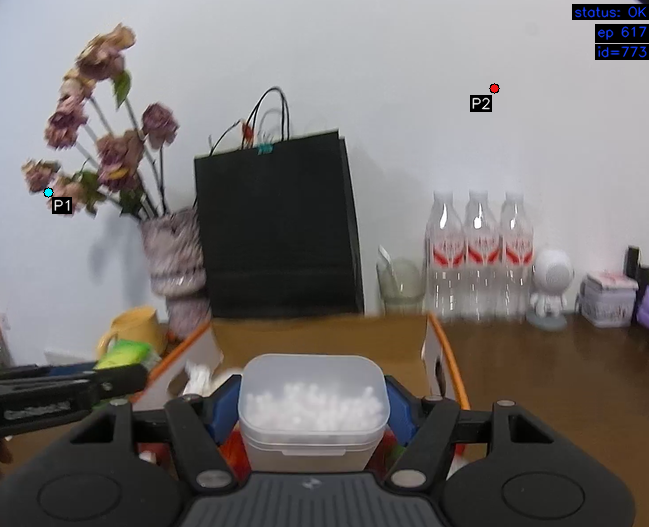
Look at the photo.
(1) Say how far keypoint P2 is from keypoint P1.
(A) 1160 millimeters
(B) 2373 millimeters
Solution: A
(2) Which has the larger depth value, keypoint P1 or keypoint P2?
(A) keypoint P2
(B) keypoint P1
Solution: B
